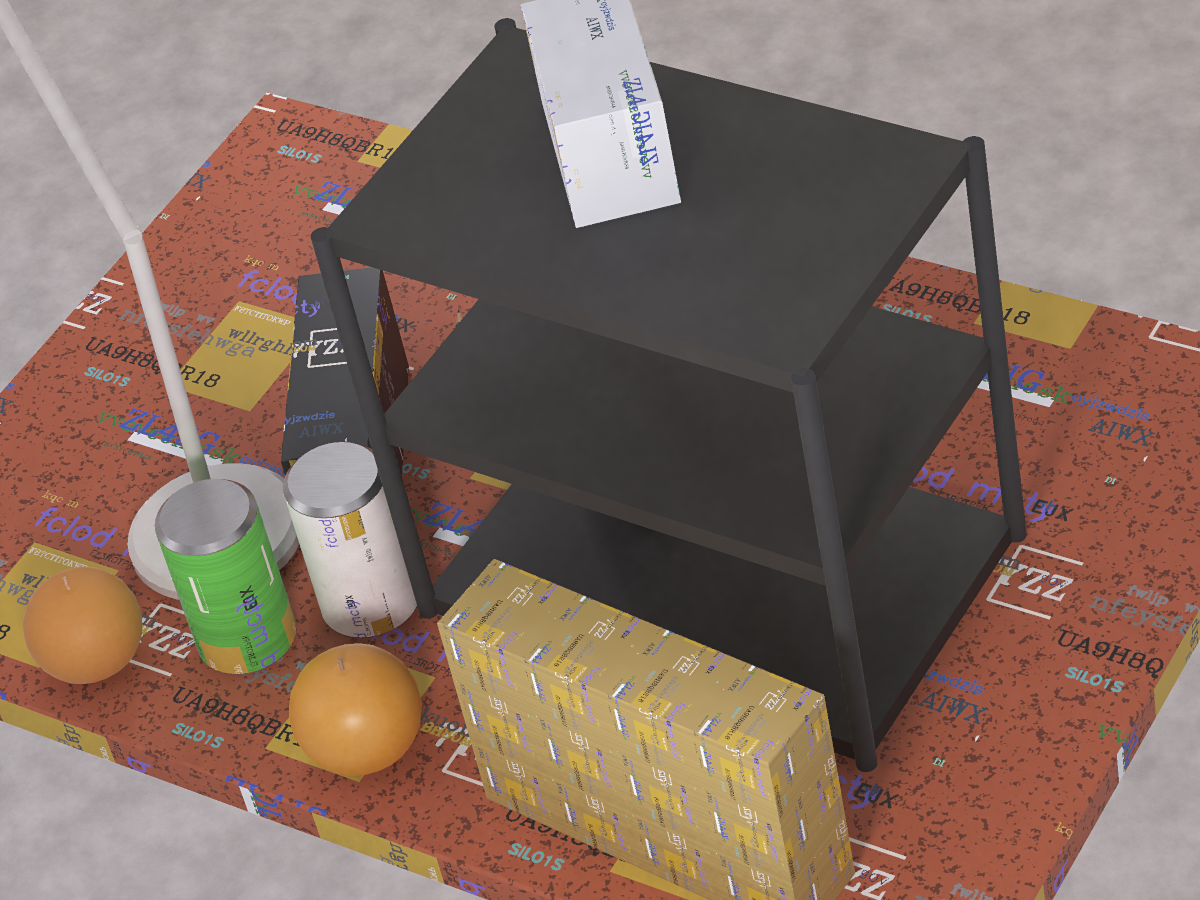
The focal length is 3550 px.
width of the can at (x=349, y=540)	0.06 metres
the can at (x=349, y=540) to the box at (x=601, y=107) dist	0.38 metres
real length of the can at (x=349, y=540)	0.13 metres
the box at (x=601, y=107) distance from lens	2.00 metres
